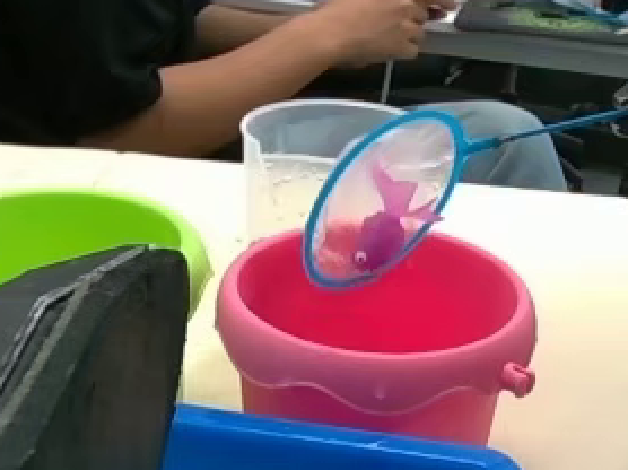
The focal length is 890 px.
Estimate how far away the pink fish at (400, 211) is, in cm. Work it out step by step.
Physical size: about 3.3 cm
Edge pixels: (387, 264), (408, 181)
Apparent size = sqrt((408 - 387)^2 + (264 - 181)^2) = 86 px
Depth = focal length * physical size / apparent size = 890 * 3.3 / 86 = 34.2 cm
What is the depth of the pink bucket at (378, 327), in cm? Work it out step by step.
Physical size: about 10.9 cm
Edge pixels: (218, 306), (532, 349)
Apparent size = sqrt((532 - 218)^2 + (349 - 306)^2) = 317 px
Depth = focal length * physical size / apparent size = 890 * 10.9 / 317 = 30.6 cm
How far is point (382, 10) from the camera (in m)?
0.97
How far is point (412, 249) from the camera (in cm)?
35.0
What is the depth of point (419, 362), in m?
0.28
